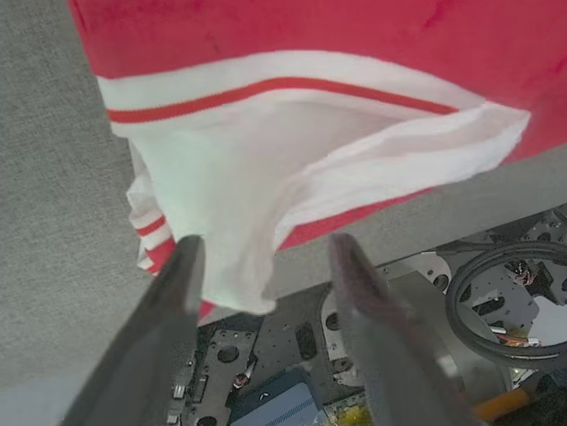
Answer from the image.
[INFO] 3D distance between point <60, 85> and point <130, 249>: 79 mm
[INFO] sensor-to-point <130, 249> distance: 189 mm
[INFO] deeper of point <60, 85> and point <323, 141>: point <323, 141>
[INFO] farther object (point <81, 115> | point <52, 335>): point <52, 335>
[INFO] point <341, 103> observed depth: 171 mm
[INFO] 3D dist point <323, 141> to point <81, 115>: 98 mm
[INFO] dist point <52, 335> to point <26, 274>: 41 mm
